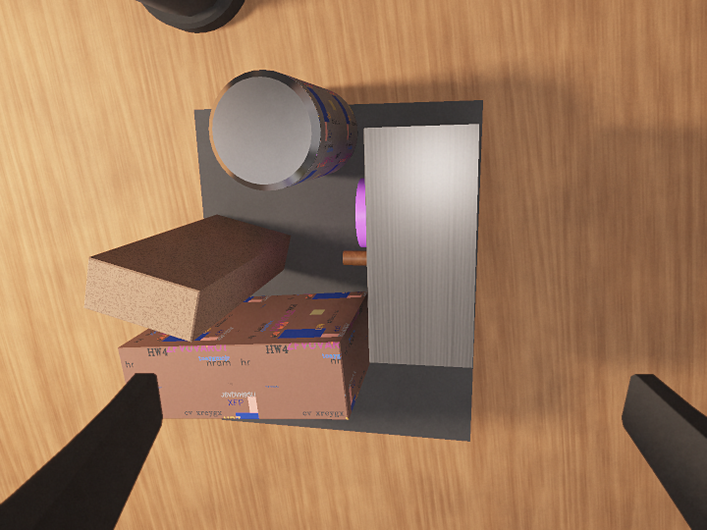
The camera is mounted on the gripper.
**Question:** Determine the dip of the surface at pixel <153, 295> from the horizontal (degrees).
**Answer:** 0 deg

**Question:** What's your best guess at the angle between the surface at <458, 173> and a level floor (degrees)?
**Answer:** 0 deg

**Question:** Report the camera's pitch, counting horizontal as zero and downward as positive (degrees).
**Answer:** 72 deg

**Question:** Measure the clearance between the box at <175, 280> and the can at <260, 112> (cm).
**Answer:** 5.2 cm

